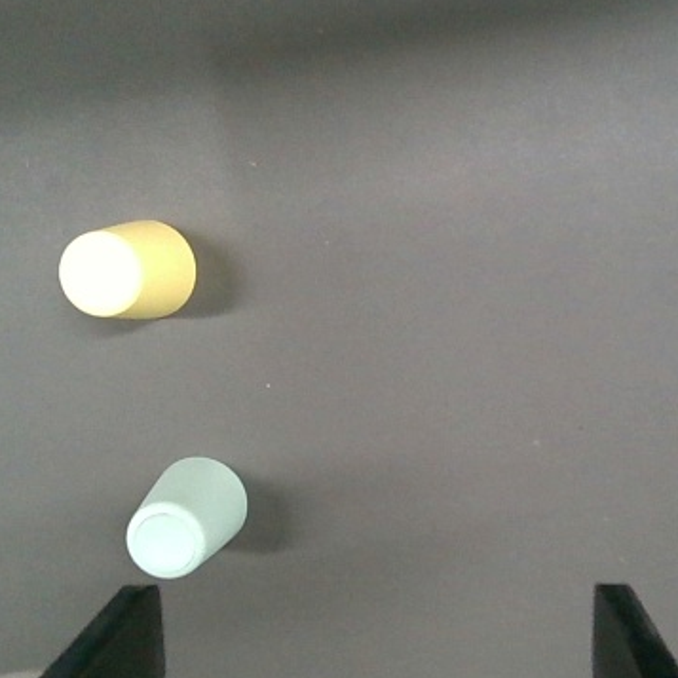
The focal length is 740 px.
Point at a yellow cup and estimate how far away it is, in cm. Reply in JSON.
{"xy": [130, 268], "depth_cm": 48.2}
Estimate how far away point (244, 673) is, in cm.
61.9
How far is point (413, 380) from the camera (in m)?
0.58
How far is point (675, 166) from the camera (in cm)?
55.5
